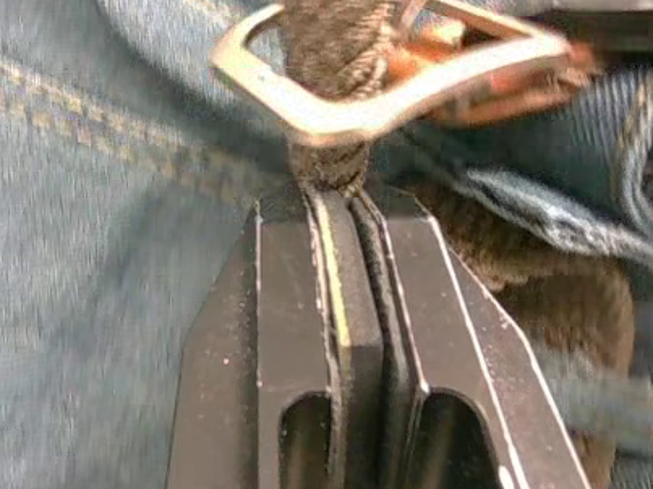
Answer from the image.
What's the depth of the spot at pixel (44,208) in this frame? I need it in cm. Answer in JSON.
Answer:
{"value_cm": 12.8}
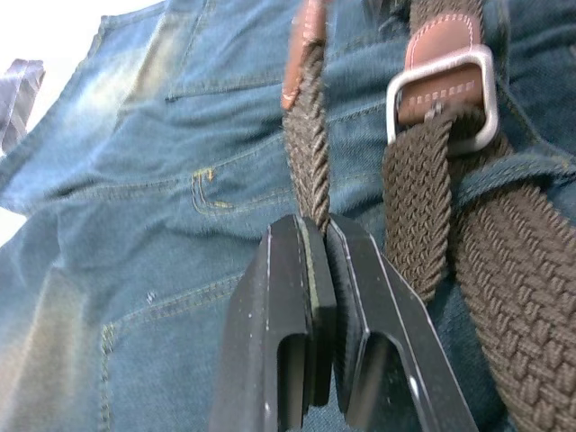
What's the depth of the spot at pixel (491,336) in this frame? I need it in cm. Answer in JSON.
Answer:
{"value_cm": 9.6}
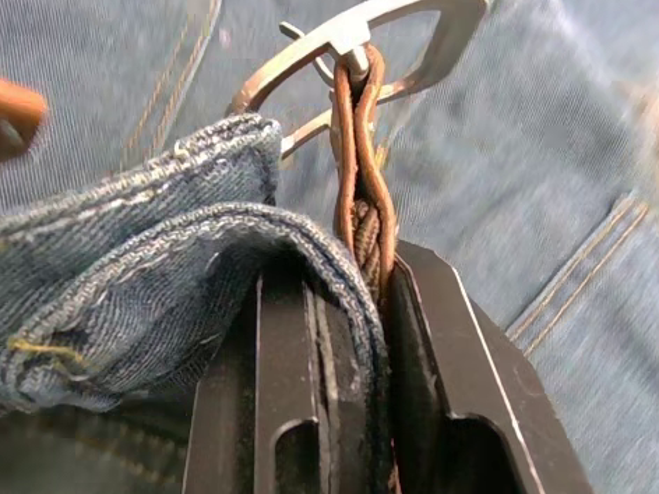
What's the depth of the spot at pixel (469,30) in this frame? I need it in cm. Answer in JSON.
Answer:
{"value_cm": 10.4}
